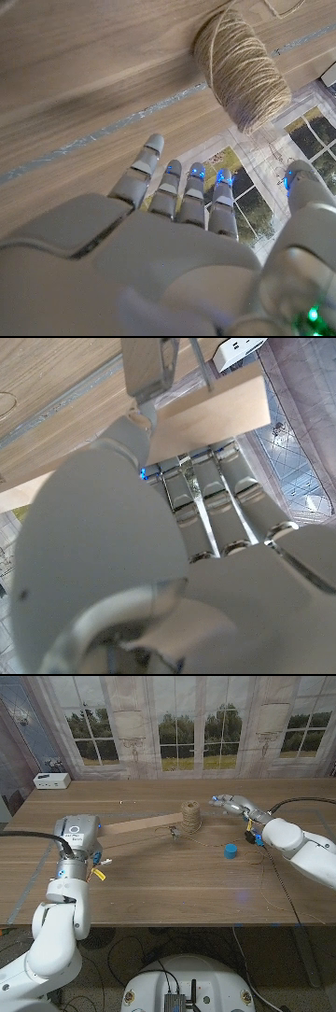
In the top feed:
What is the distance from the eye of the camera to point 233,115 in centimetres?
21.1

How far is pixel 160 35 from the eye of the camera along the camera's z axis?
19.9 cm

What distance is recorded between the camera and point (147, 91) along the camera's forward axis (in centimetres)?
26.0

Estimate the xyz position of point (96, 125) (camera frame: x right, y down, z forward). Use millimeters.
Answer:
(-80, -45, 269)

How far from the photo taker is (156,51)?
0.212 meters

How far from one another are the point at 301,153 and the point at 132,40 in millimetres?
571

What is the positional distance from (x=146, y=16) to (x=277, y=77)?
0.415 ft

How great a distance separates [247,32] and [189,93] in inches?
4.84

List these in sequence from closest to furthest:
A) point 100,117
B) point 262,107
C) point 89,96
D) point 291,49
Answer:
1. point 262,107
2. point 89,96
3. point 100,117
4. point 291,49

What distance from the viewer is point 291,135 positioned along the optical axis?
0.585m

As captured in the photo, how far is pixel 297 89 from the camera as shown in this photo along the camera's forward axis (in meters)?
0.632

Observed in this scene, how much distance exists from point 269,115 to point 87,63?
0.166m

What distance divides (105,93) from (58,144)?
81 mm

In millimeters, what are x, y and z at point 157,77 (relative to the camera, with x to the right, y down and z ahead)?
(-9, -94, 247)

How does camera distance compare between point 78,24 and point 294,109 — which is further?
point 294,109

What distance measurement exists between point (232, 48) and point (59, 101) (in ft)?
0.543

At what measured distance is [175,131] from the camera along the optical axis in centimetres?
40.1

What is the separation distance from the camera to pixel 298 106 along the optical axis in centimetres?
61.8

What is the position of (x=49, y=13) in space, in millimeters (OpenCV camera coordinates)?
(-69, -87, 149)

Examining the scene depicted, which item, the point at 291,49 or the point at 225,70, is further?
the point at 291,49

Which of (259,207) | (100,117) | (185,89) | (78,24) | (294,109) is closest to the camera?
(78,24)

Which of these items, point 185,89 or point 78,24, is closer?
point 78,24

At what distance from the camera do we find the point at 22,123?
0.705 feet
